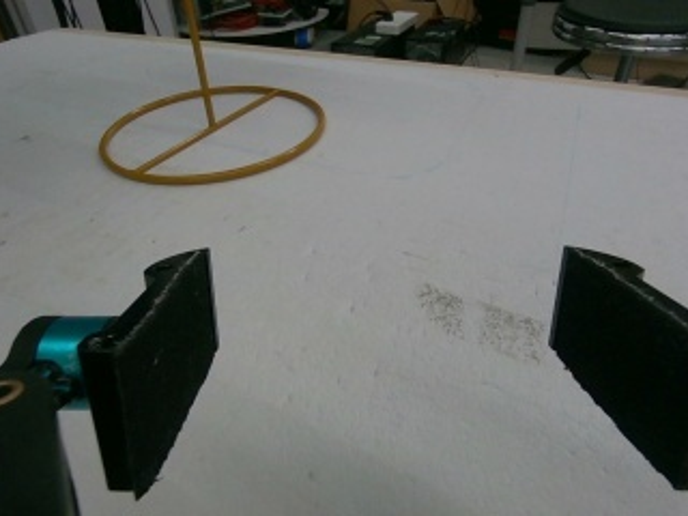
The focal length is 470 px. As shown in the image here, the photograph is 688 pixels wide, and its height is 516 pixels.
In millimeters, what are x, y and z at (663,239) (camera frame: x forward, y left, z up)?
(219, -148, 9)

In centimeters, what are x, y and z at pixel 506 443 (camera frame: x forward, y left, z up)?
(14.4, -5.0, -5.7)

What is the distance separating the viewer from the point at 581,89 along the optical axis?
1.222 ft

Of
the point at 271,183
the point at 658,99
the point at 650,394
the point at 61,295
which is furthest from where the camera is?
the point at 658,99

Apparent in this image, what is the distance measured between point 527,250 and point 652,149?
14.3cm

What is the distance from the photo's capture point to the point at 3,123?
0.361 metres

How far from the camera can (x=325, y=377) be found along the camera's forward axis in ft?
0.539

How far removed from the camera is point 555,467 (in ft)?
0.451

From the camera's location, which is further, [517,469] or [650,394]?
[517,469]

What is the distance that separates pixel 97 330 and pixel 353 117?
0.974ft

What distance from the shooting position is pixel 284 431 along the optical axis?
0.488 ft

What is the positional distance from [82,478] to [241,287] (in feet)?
0.298

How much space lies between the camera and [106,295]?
0.201 meters

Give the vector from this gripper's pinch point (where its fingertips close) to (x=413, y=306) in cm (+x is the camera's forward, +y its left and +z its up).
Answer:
(7.8, -2.2, -1.3)

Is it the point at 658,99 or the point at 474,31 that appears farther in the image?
the point at 474,31

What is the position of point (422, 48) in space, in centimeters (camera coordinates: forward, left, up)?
(163.1, -27.3, 73.2)

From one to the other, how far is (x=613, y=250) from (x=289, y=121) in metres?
0.228

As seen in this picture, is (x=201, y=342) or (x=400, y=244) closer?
(x=201, y=342)

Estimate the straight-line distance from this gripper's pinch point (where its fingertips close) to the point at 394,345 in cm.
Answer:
6.9

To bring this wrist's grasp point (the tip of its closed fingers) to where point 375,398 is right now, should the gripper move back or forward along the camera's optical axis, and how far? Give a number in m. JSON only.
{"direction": "forward", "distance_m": 0.045}

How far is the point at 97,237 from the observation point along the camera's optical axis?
0.235m

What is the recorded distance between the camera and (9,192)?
27.5cm

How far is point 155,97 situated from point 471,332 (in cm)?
34.0

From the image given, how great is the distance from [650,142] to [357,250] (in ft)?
0.698

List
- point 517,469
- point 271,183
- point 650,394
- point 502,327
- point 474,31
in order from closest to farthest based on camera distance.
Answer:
point 650,394
point 517,469
point 502,327
point 271,183
point 474,31

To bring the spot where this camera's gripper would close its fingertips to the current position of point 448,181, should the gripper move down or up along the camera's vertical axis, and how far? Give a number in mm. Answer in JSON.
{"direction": "up", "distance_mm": 50}

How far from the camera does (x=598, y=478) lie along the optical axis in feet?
0.441
